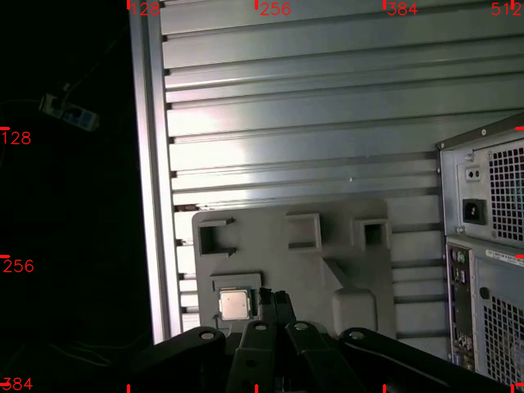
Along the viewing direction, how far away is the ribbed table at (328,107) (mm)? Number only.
362

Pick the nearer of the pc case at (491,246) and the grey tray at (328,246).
pc case

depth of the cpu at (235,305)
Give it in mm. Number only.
354

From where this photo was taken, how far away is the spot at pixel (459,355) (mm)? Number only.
326

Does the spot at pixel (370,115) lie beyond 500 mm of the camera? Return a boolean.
false

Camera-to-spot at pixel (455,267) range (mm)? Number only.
328

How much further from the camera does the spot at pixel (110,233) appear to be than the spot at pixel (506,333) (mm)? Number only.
996

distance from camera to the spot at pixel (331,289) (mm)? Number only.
317

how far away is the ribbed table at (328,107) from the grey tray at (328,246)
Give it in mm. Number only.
154

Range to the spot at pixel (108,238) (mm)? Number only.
1257

